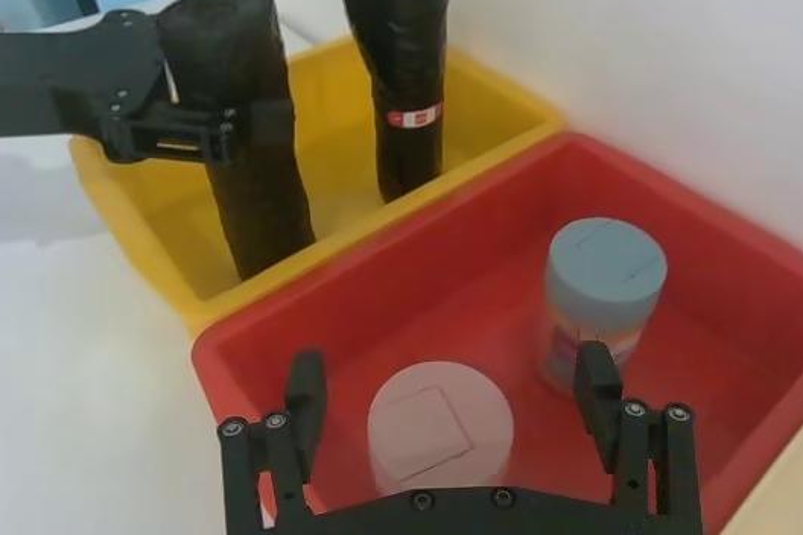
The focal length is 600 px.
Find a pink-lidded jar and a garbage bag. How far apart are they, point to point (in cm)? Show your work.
Pink-lidded jar: pixel (441, 436), depth ≈ 19.4 cm
Garbage bag: pixel (248, 155), depth ≈ 27.0 cm
Gap across the image ≈ 13.2 cm
Depth gap = 27.0 - 19.4 = 7.6 cm
Distance = sqrt(gap across the image^2 + depth gap^2) = sqrt(13.2^2 + 7.6^2) = 15.2 cm
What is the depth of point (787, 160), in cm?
27.1
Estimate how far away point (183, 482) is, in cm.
27.2
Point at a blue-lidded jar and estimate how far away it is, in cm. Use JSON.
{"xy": [603, 284], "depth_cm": 24.0}
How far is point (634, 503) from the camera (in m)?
0.126
